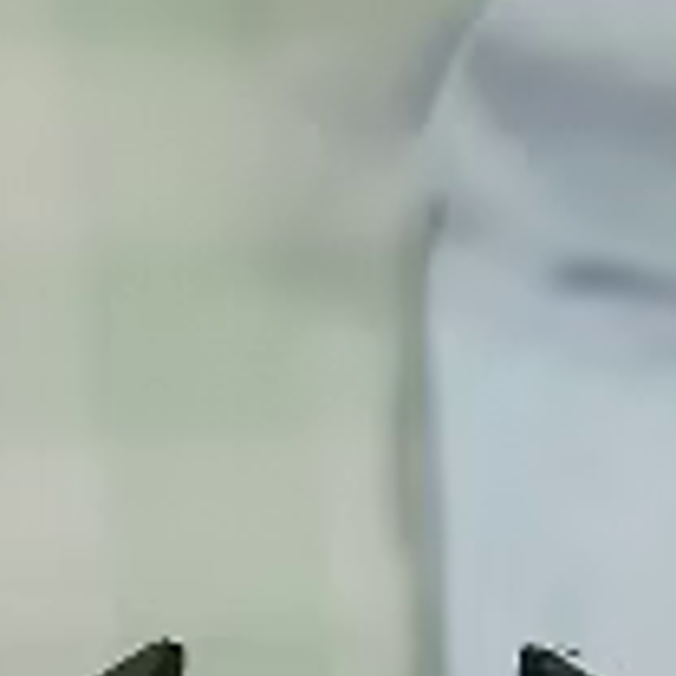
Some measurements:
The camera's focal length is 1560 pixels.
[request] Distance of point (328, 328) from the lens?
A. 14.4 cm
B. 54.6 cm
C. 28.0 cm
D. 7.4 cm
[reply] C
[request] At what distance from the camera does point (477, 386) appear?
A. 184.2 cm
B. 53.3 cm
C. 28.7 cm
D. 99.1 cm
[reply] C
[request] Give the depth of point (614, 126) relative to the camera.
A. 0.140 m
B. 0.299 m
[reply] B
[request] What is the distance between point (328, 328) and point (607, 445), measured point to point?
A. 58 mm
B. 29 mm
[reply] A
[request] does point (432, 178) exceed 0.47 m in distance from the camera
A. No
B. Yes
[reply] A
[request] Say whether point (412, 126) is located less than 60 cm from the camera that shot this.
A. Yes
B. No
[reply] A
